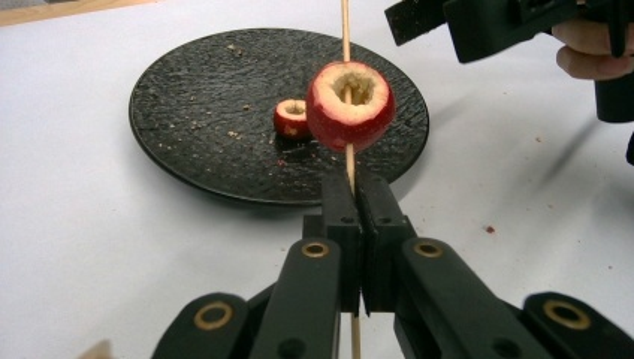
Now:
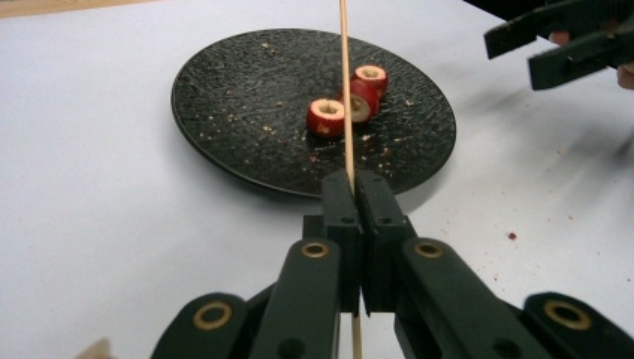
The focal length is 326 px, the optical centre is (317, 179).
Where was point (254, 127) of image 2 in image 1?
[219, 133]
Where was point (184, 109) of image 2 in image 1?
[143, 119]
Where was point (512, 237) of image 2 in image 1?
[490, 230]
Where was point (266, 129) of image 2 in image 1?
[232, 134]
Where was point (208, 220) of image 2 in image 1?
[171, 234]
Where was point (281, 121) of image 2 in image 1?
[248, 125]
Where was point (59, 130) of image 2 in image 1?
[11, 149]
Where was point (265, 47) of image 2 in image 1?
[231, 48]
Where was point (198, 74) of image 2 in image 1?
[159, 81]
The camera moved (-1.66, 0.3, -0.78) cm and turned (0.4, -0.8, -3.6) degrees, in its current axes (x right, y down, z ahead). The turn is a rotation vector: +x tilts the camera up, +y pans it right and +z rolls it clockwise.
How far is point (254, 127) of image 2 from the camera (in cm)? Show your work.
In image 1: (219, 133)
Lens distortion: small
With the camera's turn undone = (219, 133) rotated by (-0.4, 0.8, 3.6) degrees = (227, 130)
Parallax in x = 227 - 254 = -27 px
Pixels from centre = 227 - 317 = -90 px
Depth = (focal length * move right - pixels from centre * move ahead) / parallax = (326 * (-1.66) - (-90) * (-0.78)) / (-27) = (-541.16 - 70.2) / (-27) = -611.36 / (-27) = 22.6 cm
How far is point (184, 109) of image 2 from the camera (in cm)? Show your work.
In image 1: (143, 119)
Lens distortion: small
With the camera's turn undone = (143, 119) rotated by (-0.4, 0.8, 3.6) degrees = (153, 111)
Parallax in x = 153 - 184 = -31 px
Pixels from centre = 153 - 317 = -164 px
Depth = (focal length * move right - pixels from centre * move ahead) / parallax = (326 * (-1.66) - (-164) * (-0.78)) / (-31) = (-541.16 - 127.92) / (-31) = -669.08 / (-31) = 21.6 cm
